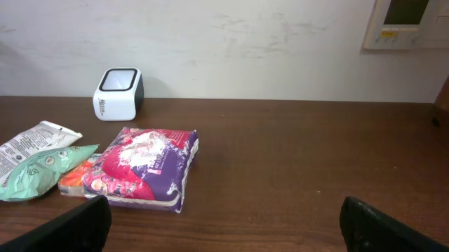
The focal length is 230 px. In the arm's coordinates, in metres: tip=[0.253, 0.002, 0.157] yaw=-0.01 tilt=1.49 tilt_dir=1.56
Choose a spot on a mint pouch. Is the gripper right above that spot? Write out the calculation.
Mint pouch: pixel (38, 176)
Where the gripper would land: below the image
Gap right in the image ≈ -0.238 m
Gap up in the image ≈ 0.152 m
Image right, in the arm's axes = (cos(yaw), sin(yaw)) = (cos(-0.01), sin(-0.01)) = (1.000, -0.010)
Image up, in the arm's axes = (-sin(yaw), cos(yaw)) = (0.010, 1.000)
Move = gap right × image right + gap up × image up = -0.238 × (1.000, -0.010) + 0.152 × (0.010, 1.000) = (-0.236, 0.154) m
Goal = tip + move = (0.253, 0.002) + (-0.236, 0.154) = (0.017, 0.156) m
Distance to move = √((-0.236)² + 0.154²) = 0.282 m
Lined up (within 0.02 m)? 0.282 ≥ 0.02, so no
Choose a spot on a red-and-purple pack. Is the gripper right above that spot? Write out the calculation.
Red-and-purple pack: pixel (144, 168)
Where the gripper would land: below the image
Gap right in the image ≈ -0.099 m
Gap up in the image ≈ 0.152 m
Image right, in the arm's axes = (cos(yaw), sin(yaw)) = (cos(-0.01), sin(-0.01)) = (1.000, -0.010)
Image up, in the arm's axes = (-sin(yaw), cos(yaw)) = (0.010, 1.000)
Move = gap right × image right + gap up × image up = -0.099 × (1.000, -0.010) + 0.152 × (0.010, 1.000) = (-0.097, 0.153) m
Goal = tip + move = (0.253, 0.002) + (-0.097, 0.153) = (0.156, 0.155) m
Distance to move = √((-0.097)² + 0.153²) = 0.181 m
Lined up (within 0.02 m)? 0.181 ≥ 0.02, so no
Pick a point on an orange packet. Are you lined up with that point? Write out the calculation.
Orange packet: pixel (74, 181)
Where the gripper would land: below the image
Gap right in the image ≈ -0.206 m
Gap up in the image ≈ 0.164 m
Image right, in the arm's axes = (cos(yaw), sin(yaw)) = (cos(-0.01), sin(-0.01)) = (1.000, -0.010)
Image up, in the arm's axes = (-sin(yaw), cos(yaw)) = (0.010, 1.000)
Move = gap right × image right + gap up × image up = -0.206 × (1.000, -0.010) + 0.164 × (0.010, 1.000) = (-0.204, 0.166) m
Goal = tip + move = (0.253, 0.002) + (-0.204, 0.166) = (0.049, 0.168) m
Distance to move = √((-0.204)² + 0.166²) = 0.263 m
Lined up (within 0.02 m)? 0.263 ≥ 0.02, so no
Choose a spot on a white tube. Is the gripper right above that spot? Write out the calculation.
White tube: pixel (31, 143)
Where the gripper would land: below the image
Gap right in the image ≈ -0.296 m
Gap up in the image ≈ 0.220 m
Image right, in the arm's axes = (cos(yaw), sin(yaw)) = (cos(-0.01), sin(-0.01)) = (1.000, -0.010)
Image up, in the arm's axes = (-sin(yaw), cos(yaw)) = (0.010, 1.000)
Move = gap right × image right + gap up × image up = -0.296 × (1.000, -0.010) + 0.220 × (0.010, 1.000) = (-0.294, 0.223) m
Goal = tip + move = (0.253, 0.002) + (-0.294, 0.223) = (-0.041, 0.225) m
Distance to move = √((-0.294)² + 0.223²) = 0.369 m
Lined up (within 0.02 m)? 0.369 ≥ 0.02, so no
